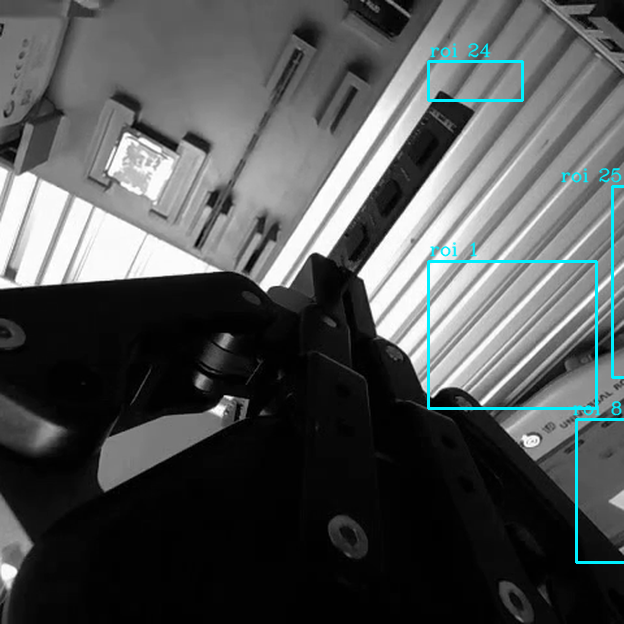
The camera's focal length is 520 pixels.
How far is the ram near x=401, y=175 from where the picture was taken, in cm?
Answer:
roughly 14.3 cm
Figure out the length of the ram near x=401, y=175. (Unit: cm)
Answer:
roughly 5.4 cm
